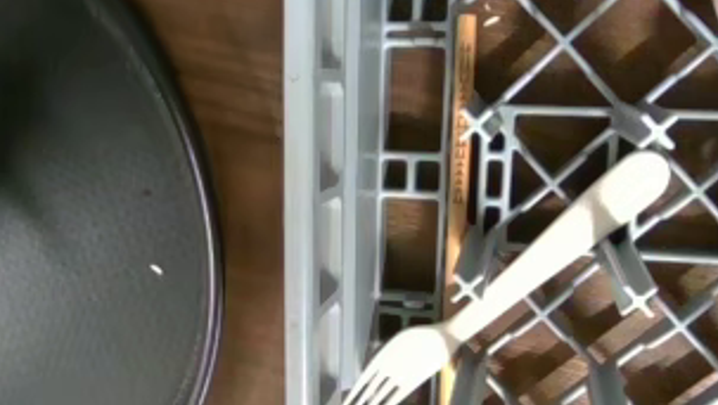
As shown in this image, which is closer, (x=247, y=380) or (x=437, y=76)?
(x=437, y=76)

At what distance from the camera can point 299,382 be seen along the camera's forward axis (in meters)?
0.258

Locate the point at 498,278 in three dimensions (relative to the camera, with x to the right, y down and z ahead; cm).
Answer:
(5.5, 3.0, 30.3)

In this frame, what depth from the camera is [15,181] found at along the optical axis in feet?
1.260

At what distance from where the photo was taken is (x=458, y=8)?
31.1 cm

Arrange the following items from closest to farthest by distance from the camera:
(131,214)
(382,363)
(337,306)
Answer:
(337,306) < (382,363) < (131,214)

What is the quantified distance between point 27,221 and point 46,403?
0.100m

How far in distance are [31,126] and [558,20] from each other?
9.83 inches

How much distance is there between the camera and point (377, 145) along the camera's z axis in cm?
32.1

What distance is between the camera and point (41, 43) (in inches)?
14.51

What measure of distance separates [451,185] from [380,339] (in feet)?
0.248

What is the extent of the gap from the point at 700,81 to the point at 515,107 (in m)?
0.070

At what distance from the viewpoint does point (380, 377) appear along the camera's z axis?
317 mm

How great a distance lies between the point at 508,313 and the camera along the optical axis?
327 mm

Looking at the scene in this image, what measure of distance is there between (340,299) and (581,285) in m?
0.112

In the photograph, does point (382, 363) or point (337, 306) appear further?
point (382, 363)

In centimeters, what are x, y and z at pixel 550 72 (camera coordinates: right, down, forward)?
(7.6, -5.1, 31.4)

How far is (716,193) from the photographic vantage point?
11.99 inches

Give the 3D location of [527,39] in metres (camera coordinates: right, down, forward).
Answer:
(0.067, -0.065, 0.316)

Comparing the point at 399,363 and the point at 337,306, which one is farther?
the point at 399,363

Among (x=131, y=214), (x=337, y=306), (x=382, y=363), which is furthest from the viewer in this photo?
(x=131, y=214)

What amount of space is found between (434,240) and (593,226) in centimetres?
6.9

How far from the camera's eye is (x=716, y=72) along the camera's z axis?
0.299m
